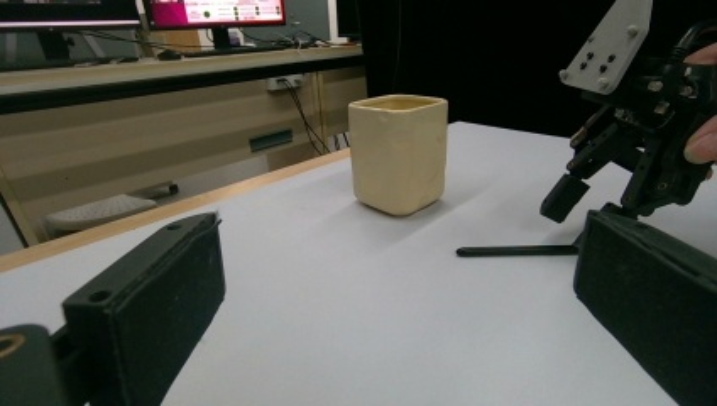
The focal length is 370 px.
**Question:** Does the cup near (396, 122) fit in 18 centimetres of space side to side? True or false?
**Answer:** true

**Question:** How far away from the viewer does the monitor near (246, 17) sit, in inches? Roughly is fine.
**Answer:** about 68 inches

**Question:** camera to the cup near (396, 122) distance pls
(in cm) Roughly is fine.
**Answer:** about 33 centimetres

